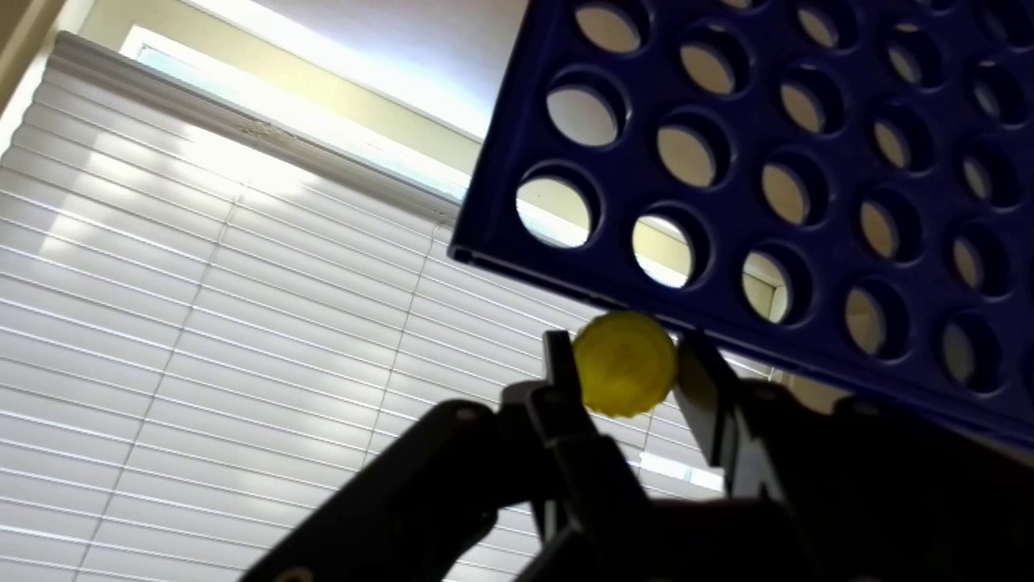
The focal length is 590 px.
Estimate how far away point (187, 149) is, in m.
0.558
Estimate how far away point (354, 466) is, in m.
0.586
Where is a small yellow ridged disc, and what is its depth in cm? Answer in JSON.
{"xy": [623, 344], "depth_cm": 15.1}
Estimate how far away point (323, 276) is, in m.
0.595
